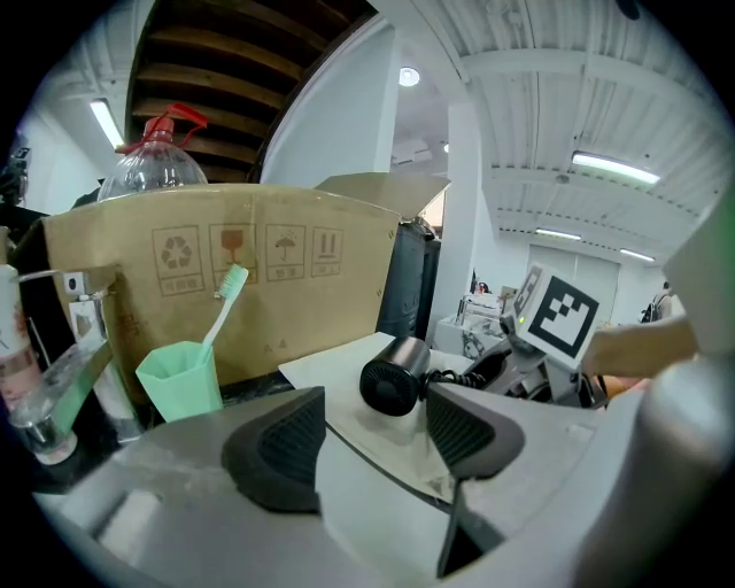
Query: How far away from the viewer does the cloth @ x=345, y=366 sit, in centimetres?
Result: 26.9 cm.
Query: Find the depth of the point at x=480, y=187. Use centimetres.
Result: 106.8 cm.
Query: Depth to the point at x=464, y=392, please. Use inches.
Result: 2.7 in.
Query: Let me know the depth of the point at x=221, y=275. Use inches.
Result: 6.0 in.
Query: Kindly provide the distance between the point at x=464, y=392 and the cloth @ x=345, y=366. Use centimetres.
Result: 22.8 cm.
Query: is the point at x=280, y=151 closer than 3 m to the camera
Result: Yes.
